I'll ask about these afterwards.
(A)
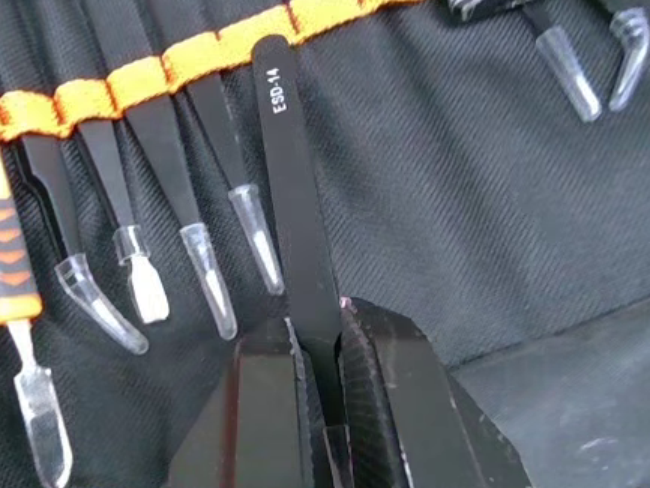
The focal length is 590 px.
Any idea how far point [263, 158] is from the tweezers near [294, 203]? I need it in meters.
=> 0.024
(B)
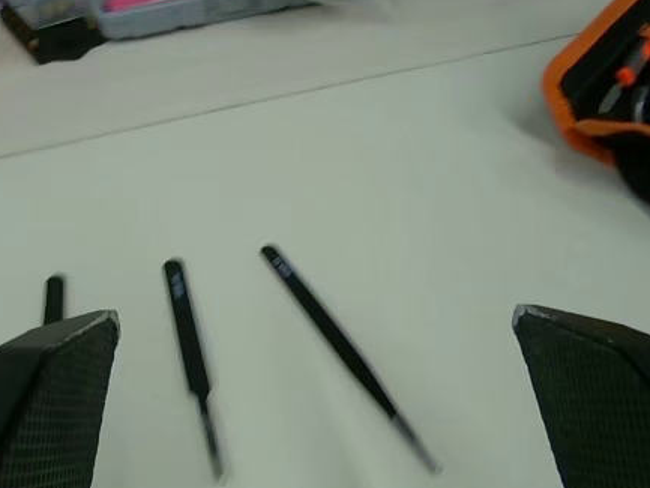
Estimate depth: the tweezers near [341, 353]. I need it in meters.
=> 0.228
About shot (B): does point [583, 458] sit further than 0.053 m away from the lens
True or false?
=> true
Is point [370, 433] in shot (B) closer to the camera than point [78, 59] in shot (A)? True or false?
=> false
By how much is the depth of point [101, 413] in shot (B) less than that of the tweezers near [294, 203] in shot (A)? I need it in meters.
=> 0.024
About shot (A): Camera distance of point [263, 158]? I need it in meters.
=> 0.134
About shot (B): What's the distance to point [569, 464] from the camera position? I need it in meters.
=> 0.089
